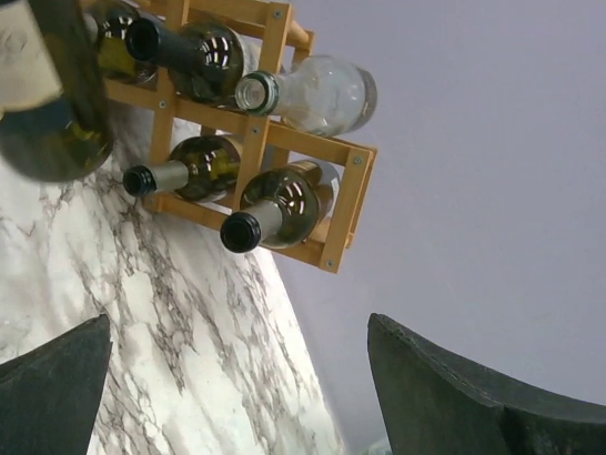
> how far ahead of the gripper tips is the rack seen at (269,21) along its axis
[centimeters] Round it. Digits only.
35
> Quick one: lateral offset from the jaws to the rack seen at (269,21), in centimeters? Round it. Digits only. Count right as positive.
+2
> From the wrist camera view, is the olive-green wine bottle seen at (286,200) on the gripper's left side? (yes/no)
no
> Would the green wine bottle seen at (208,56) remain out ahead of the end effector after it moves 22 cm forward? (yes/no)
yes
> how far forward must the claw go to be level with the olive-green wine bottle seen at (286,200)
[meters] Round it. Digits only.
0.21
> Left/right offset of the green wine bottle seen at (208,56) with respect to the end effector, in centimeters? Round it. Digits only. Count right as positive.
-3
